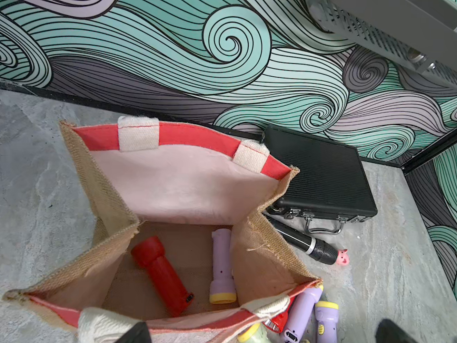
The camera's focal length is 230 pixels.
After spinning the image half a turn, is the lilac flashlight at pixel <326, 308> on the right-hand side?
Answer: no
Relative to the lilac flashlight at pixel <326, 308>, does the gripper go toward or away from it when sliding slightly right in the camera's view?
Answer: toward
